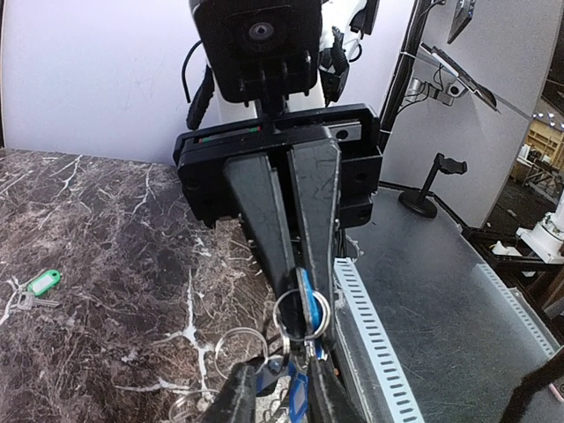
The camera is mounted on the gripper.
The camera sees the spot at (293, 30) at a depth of 76 millimetres.
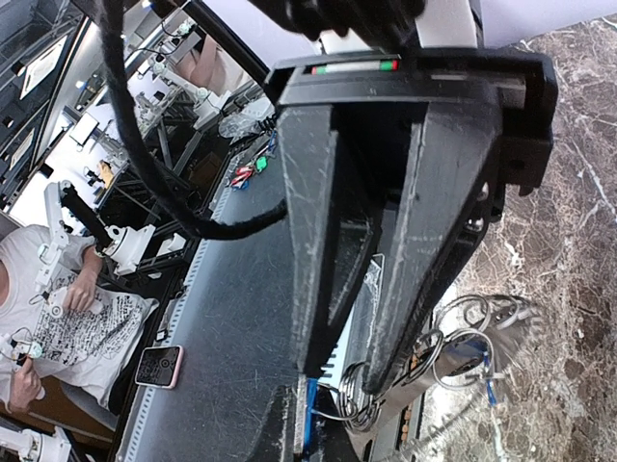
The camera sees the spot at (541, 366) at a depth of 196 millimetres.
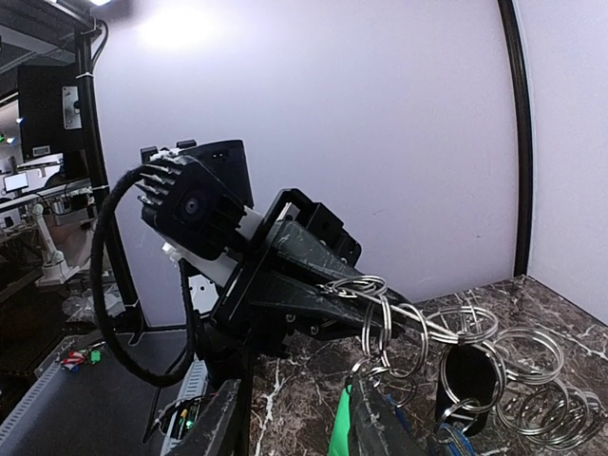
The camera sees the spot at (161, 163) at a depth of 138 millimetres.
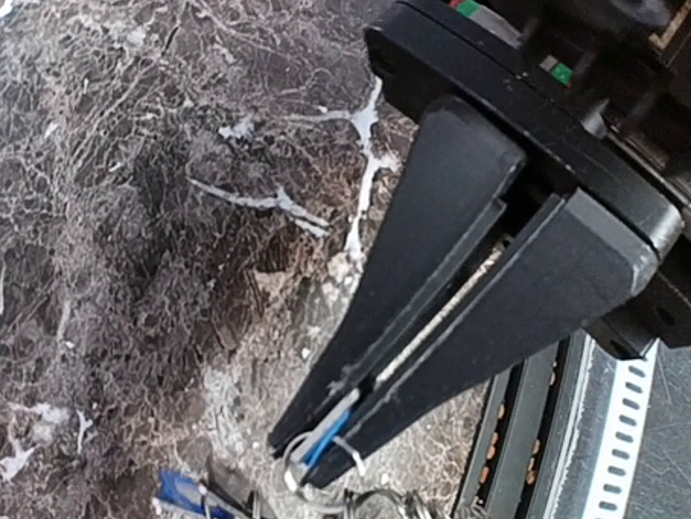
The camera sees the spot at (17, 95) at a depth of 219 millimetres.
